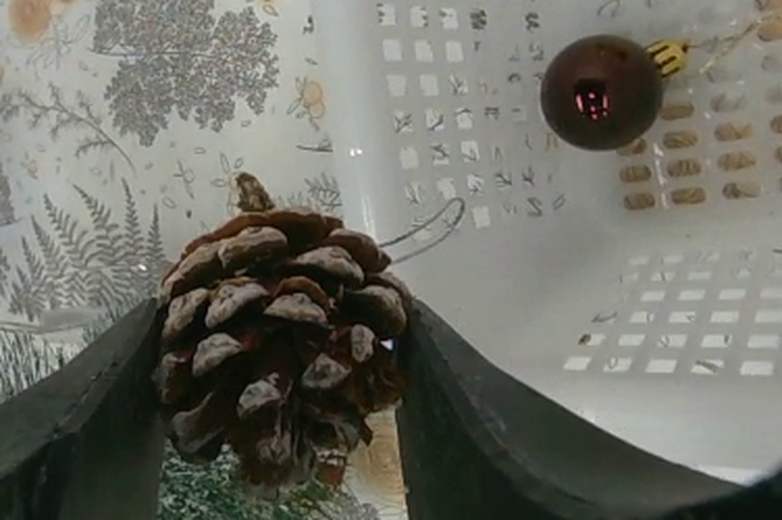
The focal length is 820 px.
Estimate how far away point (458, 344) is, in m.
0.115
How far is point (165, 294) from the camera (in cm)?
13.7
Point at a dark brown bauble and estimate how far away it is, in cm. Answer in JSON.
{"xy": [604, 86], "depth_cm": 24.8}
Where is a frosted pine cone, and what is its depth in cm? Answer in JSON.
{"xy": [285, 304], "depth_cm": 12.2}
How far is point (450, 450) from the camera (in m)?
0.095
